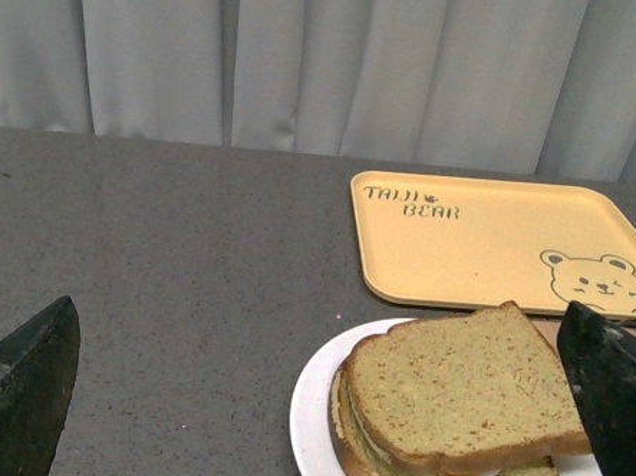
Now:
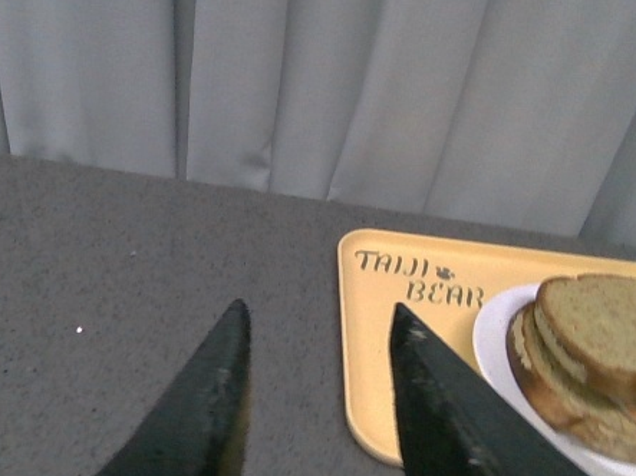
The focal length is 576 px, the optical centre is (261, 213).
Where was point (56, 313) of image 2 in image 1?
[156, 230]
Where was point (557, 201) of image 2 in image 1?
[514, 146]
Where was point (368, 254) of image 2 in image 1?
[373, 188]
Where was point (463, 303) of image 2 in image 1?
[444, 216]
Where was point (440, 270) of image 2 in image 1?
[427, 196]
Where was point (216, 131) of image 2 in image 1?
[254, 106]
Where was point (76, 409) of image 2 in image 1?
[183, 281]
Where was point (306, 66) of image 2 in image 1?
[320, 53]
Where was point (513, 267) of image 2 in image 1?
[482, 193]
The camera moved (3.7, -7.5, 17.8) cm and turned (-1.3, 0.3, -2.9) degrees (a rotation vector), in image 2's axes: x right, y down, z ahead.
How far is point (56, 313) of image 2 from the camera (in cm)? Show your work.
Same point in image 1: (156, 230)
Lens distortion: small
Corrected for the turn = (156, 230) rotated by (1.3, -0.3, 2.9) degrees = (153, 212)
Shift in y = 212 - 313 = -101 px
Pixels from centre = 212 - 213 = -1 px
Depth = (focal length × move down - pixels from centre × move ahead) / shift = (576 × (-7.5) - (-1) × 17.8) / (-101) = (-4320 - (-17.8)) / (-101) = -4302.2 / (-101) = 42.6 cm
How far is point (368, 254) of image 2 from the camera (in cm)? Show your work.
Same point in image 1: (373, 188)
Lens distortion: small
Corrected for the turn = (373, 188) rotated by (1.3, -0.3, 2.9) degrees = (371, 181)
Shift in y = 181 - 254 = -73 px
Pixels from centre = 181 - 213 = -32 px
Depth = (focal length × move down - pixels from centre × move ahead) / shift = (576 × (-7.5) - (-32) × 17.8) / (-73) = (-4320 - (-569.6)) / (-73) = -3750.4 / (-73) = 51.4 cm
